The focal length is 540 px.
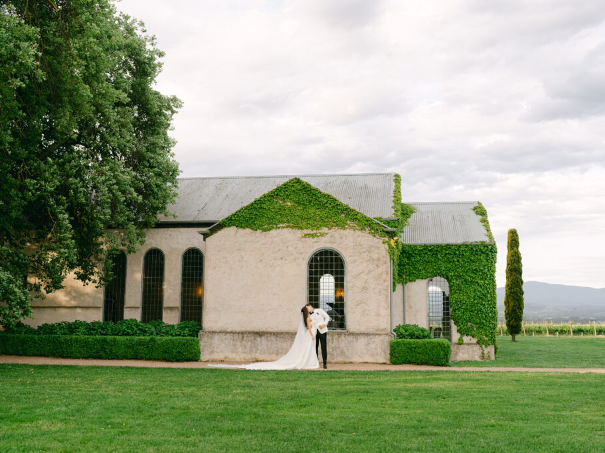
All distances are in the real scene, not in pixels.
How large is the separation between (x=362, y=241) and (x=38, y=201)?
12.3 meters

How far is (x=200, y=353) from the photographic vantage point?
20.0m

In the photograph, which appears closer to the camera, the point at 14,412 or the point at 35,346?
the point at 14,412

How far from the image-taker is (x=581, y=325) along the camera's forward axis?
1824 inches

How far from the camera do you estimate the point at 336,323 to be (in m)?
20.6

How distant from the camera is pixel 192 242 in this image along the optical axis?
84.9 feet

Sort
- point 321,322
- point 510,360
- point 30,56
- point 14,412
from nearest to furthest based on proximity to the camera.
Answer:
point 14,412 → point 30,56 → point 321,322 → point 510,360

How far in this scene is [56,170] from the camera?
1953cm

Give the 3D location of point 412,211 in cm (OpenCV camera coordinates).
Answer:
(608, -84, 2952)

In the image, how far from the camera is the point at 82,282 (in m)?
25.5

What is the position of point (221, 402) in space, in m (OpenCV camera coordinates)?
(-1.66, 3.63, 11.07)

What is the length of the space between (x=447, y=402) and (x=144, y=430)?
20.1ft

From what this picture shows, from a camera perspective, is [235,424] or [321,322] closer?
[235,424]

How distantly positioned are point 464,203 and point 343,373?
1695cm

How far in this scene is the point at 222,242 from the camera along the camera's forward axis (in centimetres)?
2101

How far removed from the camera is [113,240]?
22.1 metres

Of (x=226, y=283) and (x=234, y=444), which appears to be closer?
(x=234, y=444)

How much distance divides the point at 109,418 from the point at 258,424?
2710 mm

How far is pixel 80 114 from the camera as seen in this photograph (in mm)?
18687

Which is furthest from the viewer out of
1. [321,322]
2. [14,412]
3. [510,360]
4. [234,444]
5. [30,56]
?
[510,360]

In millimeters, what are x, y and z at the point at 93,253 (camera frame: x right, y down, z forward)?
(-8659, 1102, 22354)

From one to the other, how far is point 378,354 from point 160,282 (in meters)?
11.7

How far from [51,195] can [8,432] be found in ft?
43.4
